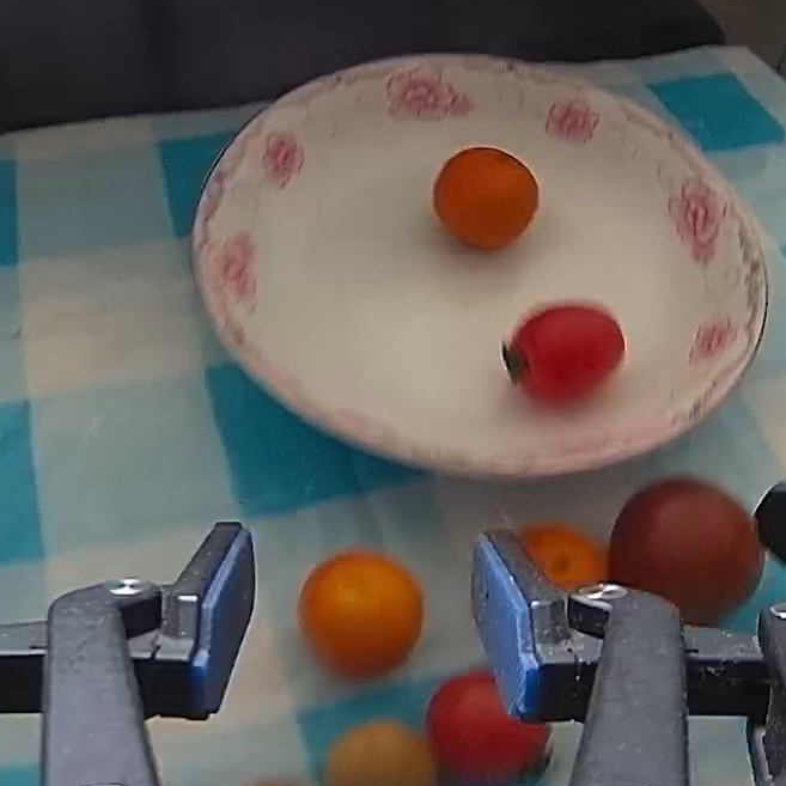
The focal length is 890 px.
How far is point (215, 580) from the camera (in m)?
0.118
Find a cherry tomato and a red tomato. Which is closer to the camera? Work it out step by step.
Cherry tomato: pixel (481, 726), depth ≈ 18.8 cm
Red tomato: pixel (565, 353), depth ≈ 24.8 cm
Compare the depths: 18.8 < 24.8
Answer: cherry tomato
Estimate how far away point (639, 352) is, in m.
0.275
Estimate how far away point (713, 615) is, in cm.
21.0
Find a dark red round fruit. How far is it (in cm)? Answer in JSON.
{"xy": [687, 547], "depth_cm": 20.6}
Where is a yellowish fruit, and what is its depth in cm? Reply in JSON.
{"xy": [379, 756], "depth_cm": 18.5}
